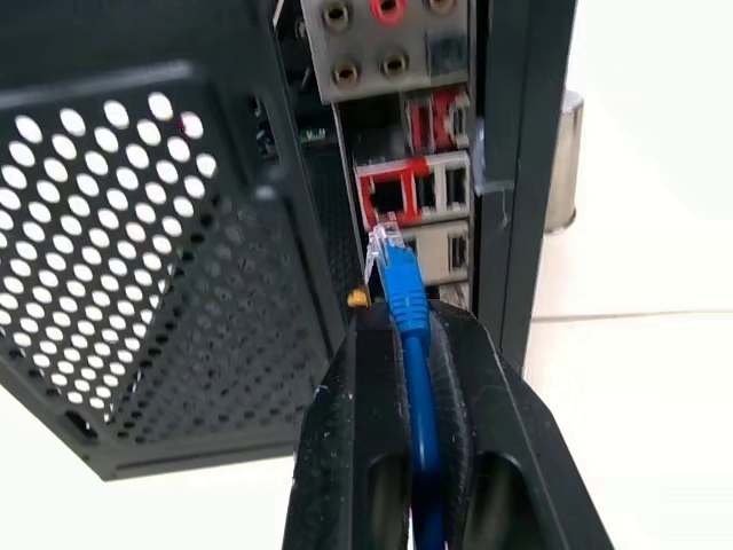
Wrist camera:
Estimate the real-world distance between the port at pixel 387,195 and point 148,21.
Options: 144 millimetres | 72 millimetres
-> 72 millimetres
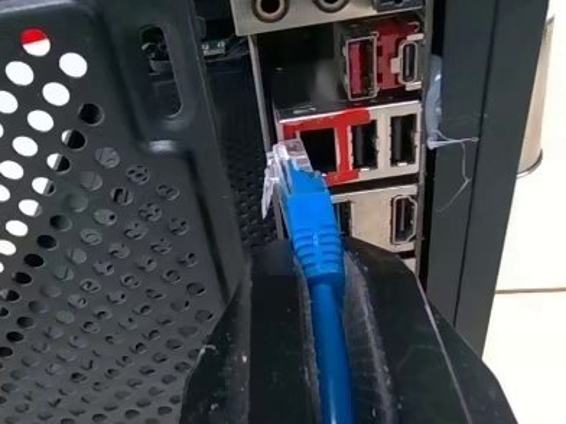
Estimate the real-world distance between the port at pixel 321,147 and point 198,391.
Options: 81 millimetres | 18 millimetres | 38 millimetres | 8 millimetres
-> 81 millimetres
